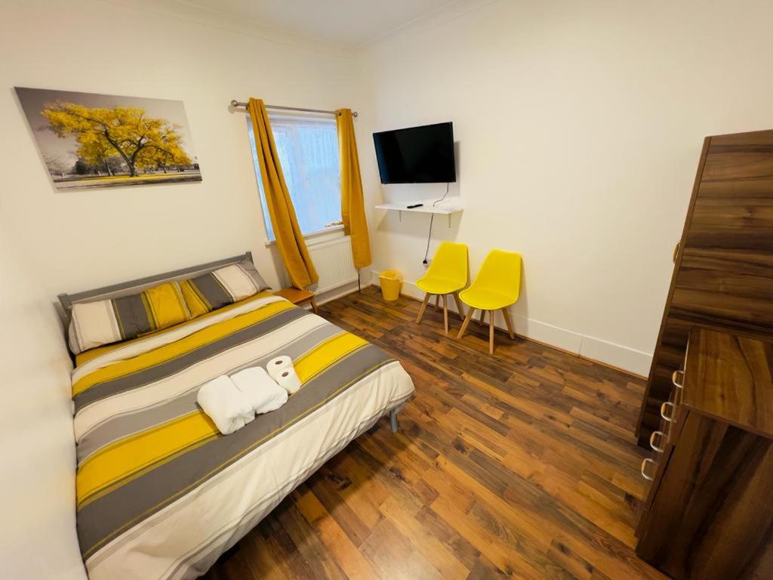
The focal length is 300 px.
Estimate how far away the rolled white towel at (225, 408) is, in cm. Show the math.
Edge pixels: (207, 382), (243, 427)
Actual size ≈ 24.7 cm
Apparent size = sqrt((243 - 207)^2 + (427 - 382)^2) = 58 px
Distance from the camera = focal length * actual size / apparent size = 300 * 24.7 / 58 = 127.8 cm
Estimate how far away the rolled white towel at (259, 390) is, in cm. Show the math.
Edge pixels: (246, 368), (276, 409)
Actual size ≈ 23.5 cm
Apparent size = sqrt((276 - 246)^2 + (409 - 368)^2) = 51 px
Distance from the camera = focal length * actual size / apparent size = 300 * 23.5 / 51 = 138.2 cm
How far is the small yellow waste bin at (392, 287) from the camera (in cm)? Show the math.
Edge pixels: (390, 269), (390, 301)
Actual size ≈ 39.2 cm
Apparent size = 301 - 269 = 32 px
Distance from the camera = focal length * actual size / apparent size = 300 * 39.2 / 32 = 367.5 cm
